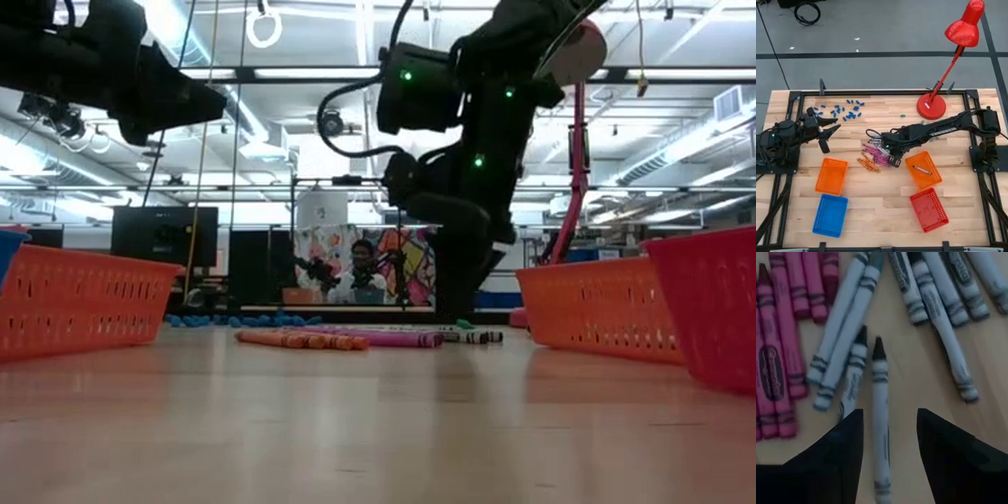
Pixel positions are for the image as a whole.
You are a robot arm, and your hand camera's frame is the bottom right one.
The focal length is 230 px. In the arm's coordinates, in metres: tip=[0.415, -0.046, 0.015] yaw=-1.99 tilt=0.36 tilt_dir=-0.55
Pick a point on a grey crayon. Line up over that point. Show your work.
Grey crayon: at (881, 414)
Where the gripper would land: (885, 412)
Offset right in the picture: about -0.003 m
Offset up in the picture: about -0.001 m
Picture right, in the arm's axes = (cos(yaw), sin(yaw)) = (cos(-1.99), sin(-1.99)) = (-0.407, -0.913)
Picture up, in the arm's axes = (-sin(yaw), cos(yaw)) = (0.913, -0.407)
Move = offset right * picture right + offset up * picture up = -0.003 * (-0.407, -0.913) + (-0.001) * (0.913, -0.407) = (0.000, 0.003) m
Goal = tip + move = (0.415, -0.046) + (0.000, 0.003) = (0.415, -0.043) m
Distance to move = sqrt(0.000^2 + 0.003^2) = 0.003 m
Already lined up (within 0.02 m)? 0.003 < 0.02, so yes
